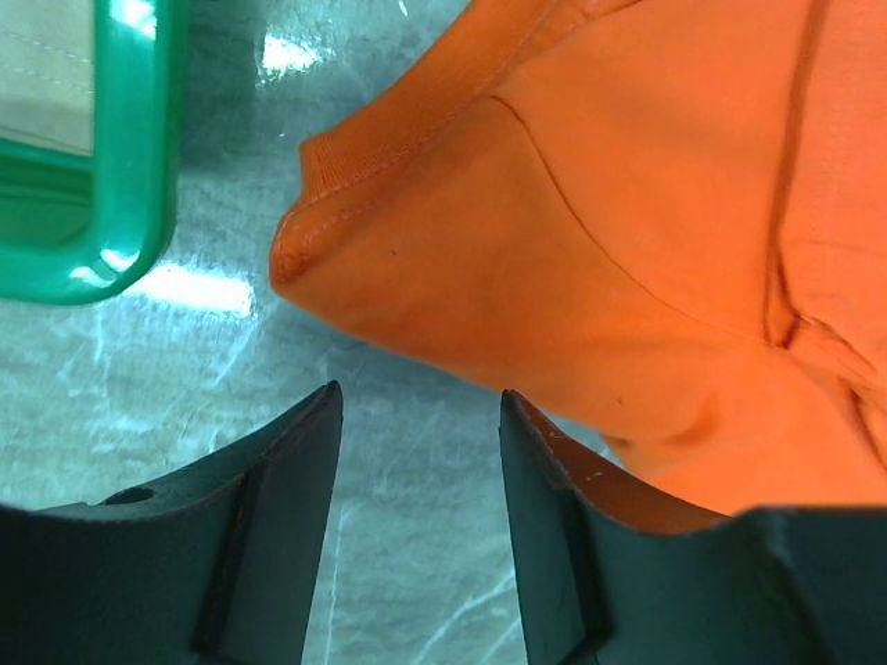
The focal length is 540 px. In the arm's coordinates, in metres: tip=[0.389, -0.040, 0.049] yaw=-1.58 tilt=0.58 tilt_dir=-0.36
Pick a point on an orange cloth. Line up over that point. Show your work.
Orange cloth: at (607, 211)
Where the gripper would land: (401, 352)
Gap right in the picture ≈ 0.060 m
Gap up in the picture ≈ 0.049 m
Picture right, in the arm's axes = (cos(yaw), sin(yaw)) = (cos(-1.58), sin(-1.58)) = (-0.009, -1.000)
Picture up, in the arm's axes = (-sin(yaw), cos(yaw)) = (1.000, -0.009)
Move = gap right * picture right + gap up * picture up = 0.060 * (-0.009, -1.000) + 0.049 * (1.000, -0.009) = (0.048, -0.060) m
Goal = tip + move = (0.389, -0.040) + (0.048, -0.060) = (0.437, -0.100) m
Length of the move = sqrt(0.048^2 + (-0.060)^2) = 0.077 m
Lined up to begin with (within 0.02 m)? 0.077 >= 0.02, so no
